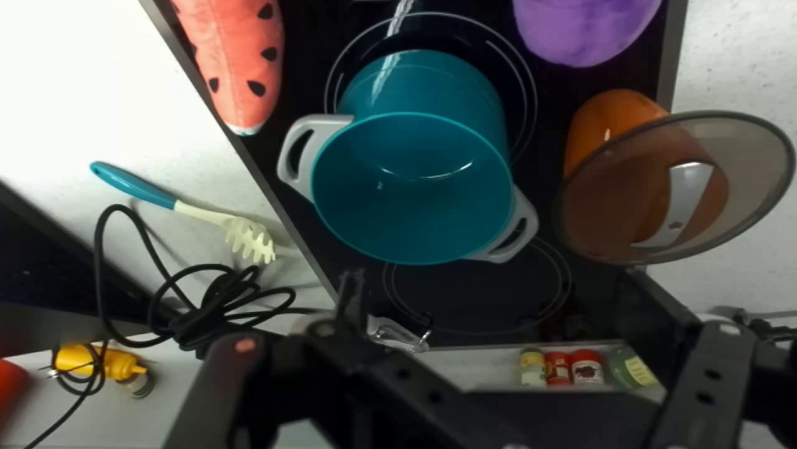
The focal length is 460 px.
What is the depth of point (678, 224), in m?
0.230
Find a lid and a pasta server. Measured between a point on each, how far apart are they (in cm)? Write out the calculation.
Lid: at (685, 179), depth ≈ 21.5 cm
Pasta server: at (247, 234), depth ≈ 40.2 cm
Offset in the image plane ≈ 27.0 cm
Depth offset = 40.2 - 21.5 = 18.7 cm
Distance = √(offset in the image plane² + depth offset²) = √(27.0² + 18.7²) = 32.8 cm
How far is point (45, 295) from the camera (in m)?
0.521
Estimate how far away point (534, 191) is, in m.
0.348
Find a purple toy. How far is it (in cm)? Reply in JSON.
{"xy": [576, 32], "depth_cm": 20.0}
